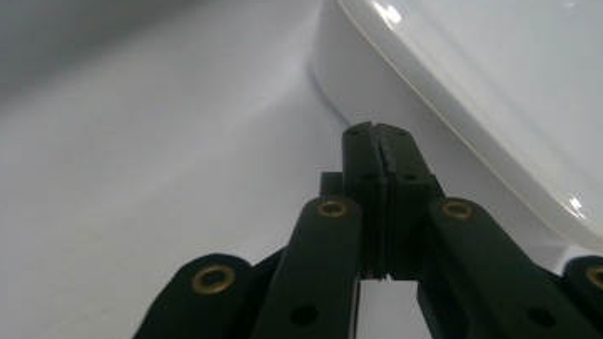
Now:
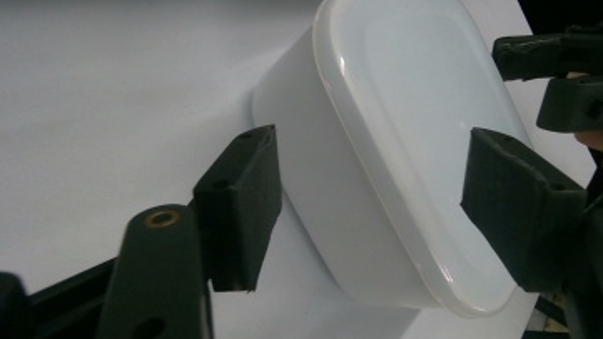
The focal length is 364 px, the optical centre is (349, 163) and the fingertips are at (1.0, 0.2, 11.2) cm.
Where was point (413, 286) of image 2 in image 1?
[538, 227]
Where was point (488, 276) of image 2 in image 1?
out of view
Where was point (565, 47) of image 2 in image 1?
out of view
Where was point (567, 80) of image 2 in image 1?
out of view
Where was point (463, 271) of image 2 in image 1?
out of view
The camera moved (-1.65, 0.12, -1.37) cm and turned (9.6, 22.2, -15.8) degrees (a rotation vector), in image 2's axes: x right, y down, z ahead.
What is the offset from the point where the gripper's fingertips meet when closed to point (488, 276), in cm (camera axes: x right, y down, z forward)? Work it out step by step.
Match in image 1: out of view, so can't triangulate
Depth by eye ≈ 12.7 cm
Right of the camera = (x − centre x) × depth / focal length = (488 − 349) × 12.7 / 364 = 4.8 cm
Down from the camera = (y − centre y) × depth / focal length = (276 − 163) × 12.7 / 364 = 3.9 cm
From the fingertips = (right, down, depth) − fingertips = (4.8, 3.9, 12.7) − (1.0, 0.2, 11.2) = (3.8, 3.7, 1.5) cm
Between the fingers? no
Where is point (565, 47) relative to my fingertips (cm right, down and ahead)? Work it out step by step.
Match in image 1: out of view, so can't triangulate
Depth by eye ≈ 20.1 cm
Right of the camera ≈ 12.1 cm
Down from the camera ≈ -6.5 cm
From the fingertips = (right, down, depth) − fingertips = (12.1, -6.5, 20.1) − (1.0, 0.2, 11.2) = (11.1, -6.7, 8.9) cm
Between the fingers? no
